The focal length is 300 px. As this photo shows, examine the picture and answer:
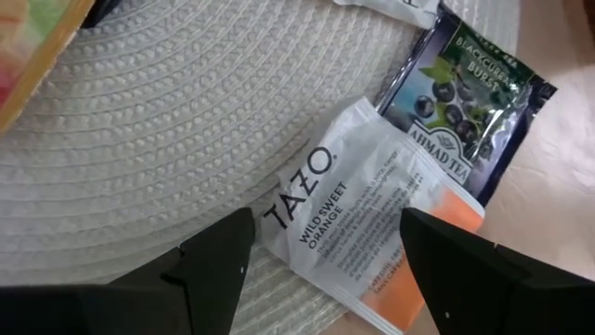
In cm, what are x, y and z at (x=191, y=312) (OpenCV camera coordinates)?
(-2.2, 2.9, 6.1)

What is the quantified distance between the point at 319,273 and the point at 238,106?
0.063 meters

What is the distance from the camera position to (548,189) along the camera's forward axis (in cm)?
13.2

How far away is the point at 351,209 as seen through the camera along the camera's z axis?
0.338ft

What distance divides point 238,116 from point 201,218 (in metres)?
0.036

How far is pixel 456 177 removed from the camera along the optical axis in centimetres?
11.8

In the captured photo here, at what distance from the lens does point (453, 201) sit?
11.2 cm

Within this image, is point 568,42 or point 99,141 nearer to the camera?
point 99,141

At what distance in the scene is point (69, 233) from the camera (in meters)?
0.090

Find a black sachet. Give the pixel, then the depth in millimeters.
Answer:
[461,88], 118 millimeters

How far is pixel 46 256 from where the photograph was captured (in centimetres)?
8.9

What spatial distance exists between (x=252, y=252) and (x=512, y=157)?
11.1 cm

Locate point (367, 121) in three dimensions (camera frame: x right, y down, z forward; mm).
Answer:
(23, -16, 104)

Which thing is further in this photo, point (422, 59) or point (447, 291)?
point (422, 59)

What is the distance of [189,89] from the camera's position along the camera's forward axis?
100 millimetres

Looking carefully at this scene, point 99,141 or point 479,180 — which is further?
point 479,180

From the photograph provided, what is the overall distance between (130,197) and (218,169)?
28mm

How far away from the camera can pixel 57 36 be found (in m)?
0.084
